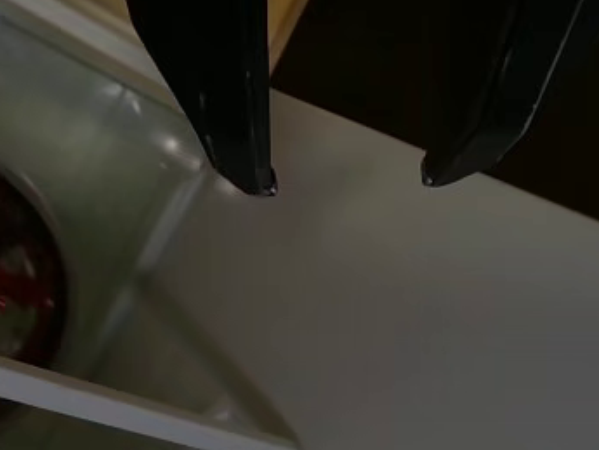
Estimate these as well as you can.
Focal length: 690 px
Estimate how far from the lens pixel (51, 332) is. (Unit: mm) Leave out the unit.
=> 398
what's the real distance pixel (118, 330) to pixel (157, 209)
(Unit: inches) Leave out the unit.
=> 3.5
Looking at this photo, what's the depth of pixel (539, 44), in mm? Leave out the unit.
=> 75
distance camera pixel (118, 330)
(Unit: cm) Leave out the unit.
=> 47.0
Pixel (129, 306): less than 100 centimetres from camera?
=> Yes
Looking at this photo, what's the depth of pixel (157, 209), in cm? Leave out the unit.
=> 47.8
